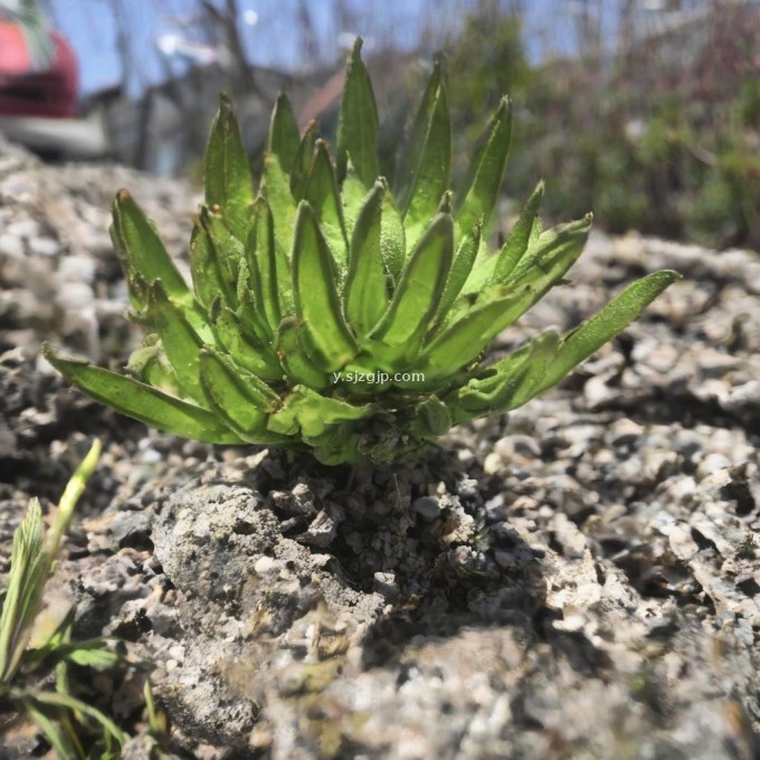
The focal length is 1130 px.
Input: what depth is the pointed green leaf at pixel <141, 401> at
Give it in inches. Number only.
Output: 6.1
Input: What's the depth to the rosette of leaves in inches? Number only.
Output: 6.1
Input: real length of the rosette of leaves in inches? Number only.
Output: 3.5
